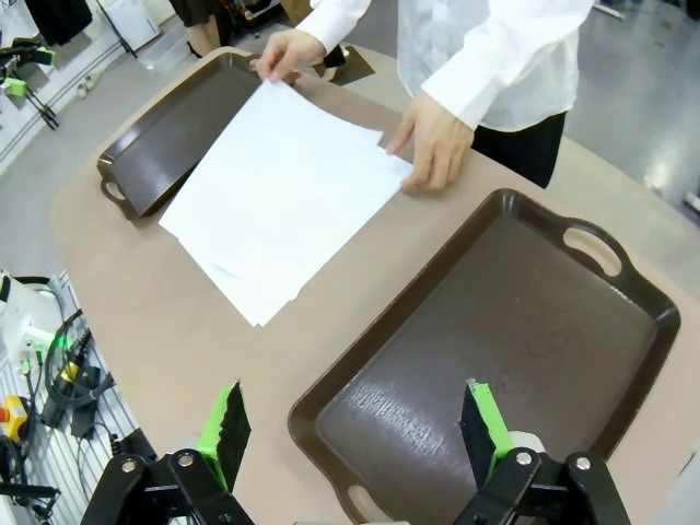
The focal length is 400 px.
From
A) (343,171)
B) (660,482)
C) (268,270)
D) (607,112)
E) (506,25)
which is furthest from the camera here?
(607,112)

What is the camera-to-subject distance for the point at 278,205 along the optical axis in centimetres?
55.8

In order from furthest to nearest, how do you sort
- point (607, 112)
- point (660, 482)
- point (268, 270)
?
point (607, 112) > point (268, 270) > point (660, 482)

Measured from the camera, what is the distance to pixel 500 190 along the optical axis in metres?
0.457

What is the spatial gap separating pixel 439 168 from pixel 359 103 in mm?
242

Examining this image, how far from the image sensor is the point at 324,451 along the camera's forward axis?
15.19 inches

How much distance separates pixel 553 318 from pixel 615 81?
2.054 m

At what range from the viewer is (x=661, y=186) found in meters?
1.328

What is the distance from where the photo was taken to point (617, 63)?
1.691 metres

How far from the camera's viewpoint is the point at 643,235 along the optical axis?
1.267m

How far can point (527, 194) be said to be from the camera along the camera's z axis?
0.477 m

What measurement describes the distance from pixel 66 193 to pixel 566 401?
1023 millimetres

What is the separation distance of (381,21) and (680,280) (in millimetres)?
2293

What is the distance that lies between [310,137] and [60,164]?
3034 millimetres

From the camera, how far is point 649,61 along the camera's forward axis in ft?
5.453

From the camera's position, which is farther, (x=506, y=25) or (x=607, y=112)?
(x=607, y=112)

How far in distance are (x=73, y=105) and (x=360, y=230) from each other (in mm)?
4035

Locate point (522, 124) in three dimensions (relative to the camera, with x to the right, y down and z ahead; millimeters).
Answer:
(298, -262, 613)

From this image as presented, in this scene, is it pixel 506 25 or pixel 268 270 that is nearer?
pixel 506 25

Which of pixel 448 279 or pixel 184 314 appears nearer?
pixel 448 279

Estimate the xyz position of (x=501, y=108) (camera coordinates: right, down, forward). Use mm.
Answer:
(255, -281, 600)

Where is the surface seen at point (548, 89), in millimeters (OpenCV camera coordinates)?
(322, -303, 541)

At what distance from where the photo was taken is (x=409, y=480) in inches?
14.15
